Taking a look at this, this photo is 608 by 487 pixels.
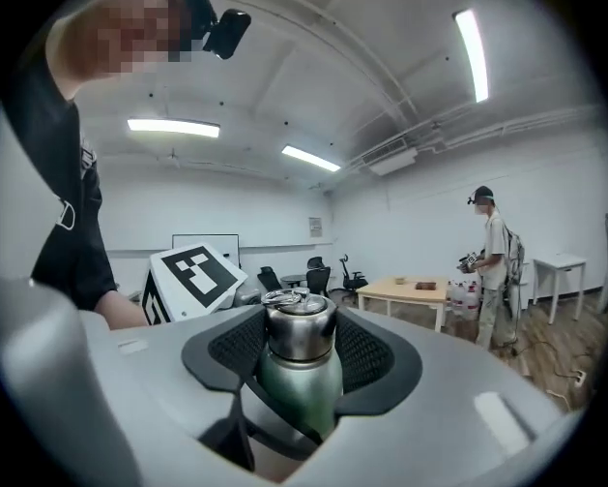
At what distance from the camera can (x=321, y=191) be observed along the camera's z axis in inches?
174.84

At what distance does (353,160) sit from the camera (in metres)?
2.609

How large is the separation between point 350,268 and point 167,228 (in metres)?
4.475

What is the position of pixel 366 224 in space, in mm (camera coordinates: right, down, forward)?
(1635, -496, 3603)

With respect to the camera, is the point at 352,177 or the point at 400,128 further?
the point at 352,177

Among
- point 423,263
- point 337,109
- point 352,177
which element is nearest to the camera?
point 337,109

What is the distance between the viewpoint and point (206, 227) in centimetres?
257.9

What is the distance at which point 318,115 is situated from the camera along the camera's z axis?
6.502 feet

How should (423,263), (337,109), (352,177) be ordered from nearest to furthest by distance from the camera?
(337,109) < (423,263) < (352,177)

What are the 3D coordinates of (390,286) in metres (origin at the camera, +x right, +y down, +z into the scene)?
(1.161, 0.575, 1.755)

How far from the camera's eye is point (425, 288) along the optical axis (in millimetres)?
1344

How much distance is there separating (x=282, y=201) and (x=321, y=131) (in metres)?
1.892

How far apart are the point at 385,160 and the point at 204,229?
382.4cm

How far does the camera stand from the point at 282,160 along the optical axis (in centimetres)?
304.7

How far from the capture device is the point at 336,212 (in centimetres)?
438.6

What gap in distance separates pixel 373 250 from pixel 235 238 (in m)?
3.234

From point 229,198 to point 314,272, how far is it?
235.2 cm

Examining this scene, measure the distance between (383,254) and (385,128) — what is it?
2781 mm

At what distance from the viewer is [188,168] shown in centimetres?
236.2

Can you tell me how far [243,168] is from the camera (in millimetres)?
2744

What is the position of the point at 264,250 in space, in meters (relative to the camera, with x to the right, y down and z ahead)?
(-0.924, 0.160, 3.327)

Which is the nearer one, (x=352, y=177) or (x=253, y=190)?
(x=253, y=190)

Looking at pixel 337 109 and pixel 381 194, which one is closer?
pixel 337 109
